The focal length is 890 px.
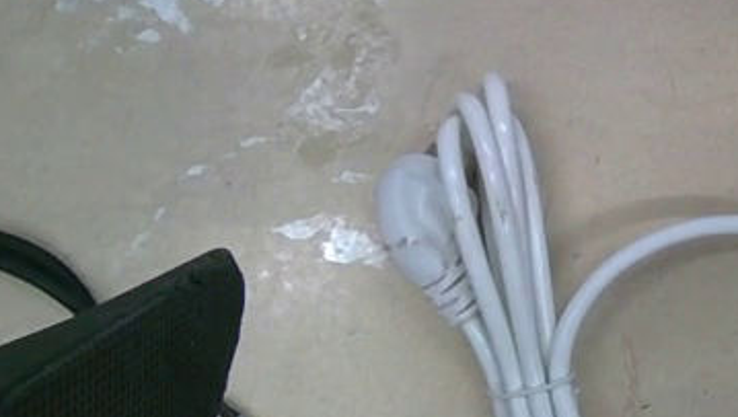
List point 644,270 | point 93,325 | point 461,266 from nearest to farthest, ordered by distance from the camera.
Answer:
point 93,325 < point 461,266 < point 644,270

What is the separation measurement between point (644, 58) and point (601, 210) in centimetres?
6.0

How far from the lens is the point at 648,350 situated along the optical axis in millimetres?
312

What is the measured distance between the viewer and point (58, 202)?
344 mm

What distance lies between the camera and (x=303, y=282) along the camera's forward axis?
331mm

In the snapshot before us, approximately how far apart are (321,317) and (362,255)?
1.01 inches

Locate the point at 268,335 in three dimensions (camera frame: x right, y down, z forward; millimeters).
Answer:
(-33, 44, 331)

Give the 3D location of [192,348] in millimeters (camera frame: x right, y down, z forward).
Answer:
(-23, 18, 130)

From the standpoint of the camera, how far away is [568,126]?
31.9 cm

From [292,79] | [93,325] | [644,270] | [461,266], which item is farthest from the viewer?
[292,79]

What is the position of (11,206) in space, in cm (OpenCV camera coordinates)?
(-12.2, -0.2, 34.6)

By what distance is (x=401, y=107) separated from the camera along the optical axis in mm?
328

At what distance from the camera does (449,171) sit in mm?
290

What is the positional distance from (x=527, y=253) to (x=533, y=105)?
0.201 feet

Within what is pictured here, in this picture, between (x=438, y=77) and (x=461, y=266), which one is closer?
(x=461, y=266)

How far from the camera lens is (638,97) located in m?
0.316

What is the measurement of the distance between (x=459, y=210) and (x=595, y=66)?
0.082 m

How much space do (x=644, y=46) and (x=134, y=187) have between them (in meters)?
0.192

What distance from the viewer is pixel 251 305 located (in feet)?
1.090

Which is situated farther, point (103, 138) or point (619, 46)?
point (103, 138)

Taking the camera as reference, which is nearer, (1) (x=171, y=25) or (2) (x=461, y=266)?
(2) (x=461, y=266)

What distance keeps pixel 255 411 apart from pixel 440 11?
15.6 centimetres

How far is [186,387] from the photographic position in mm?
129
